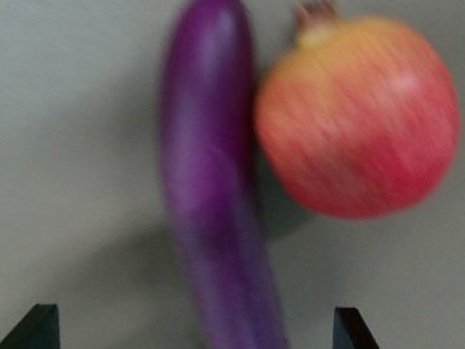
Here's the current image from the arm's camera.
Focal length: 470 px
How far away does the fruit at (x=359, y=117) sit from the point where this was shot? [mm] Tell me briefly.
The fruit at (x=359, y=117) sits 155mm from the camera.
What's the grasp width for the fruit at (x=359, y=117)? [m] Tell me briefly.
To grasp the fruit at (x=359, y=117), the gripper must open about 0.073m.
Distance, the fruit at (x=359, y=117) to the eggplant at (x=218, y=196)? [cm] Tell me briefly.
As the crow flies, the fruit at (x=359, y=117) to the eggplant at (x=218, y=196) is 6.1cm.
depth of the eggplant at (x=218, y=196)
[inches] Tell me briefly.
Looking through the camera, the eggplant at (x=218, y=196) is about 7.1in away.
